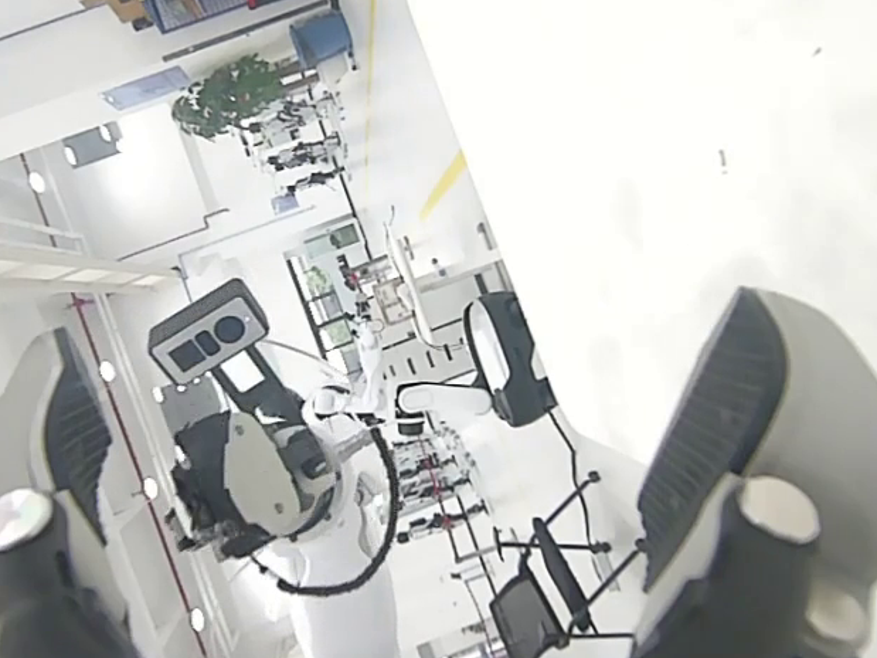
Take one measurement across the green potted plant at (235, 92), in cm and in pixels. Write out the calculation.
Physical size ≈ 113.3 cm
Edge pixels: (180, 126), (276, 67)
Size in pixels = √((276 - 180)² + (126 - 67)²) = 113 px
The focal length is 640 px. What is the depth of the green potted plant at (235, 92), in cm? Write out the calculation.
Distance from the camera = focal length × physical size / size in pixels = 640 × 113.3 / 113 = 641.7 cm
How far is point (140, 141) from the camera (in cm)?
734.4
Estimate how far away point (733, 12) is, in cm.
25.6
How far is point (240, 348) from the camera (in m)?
0.380
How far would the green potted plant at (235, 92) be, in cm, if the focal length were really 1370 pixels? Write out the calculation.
Distance from the camera = focal length × physical size / size in pixels = 1370 × 113.3 / 113 = 1373.6 cm
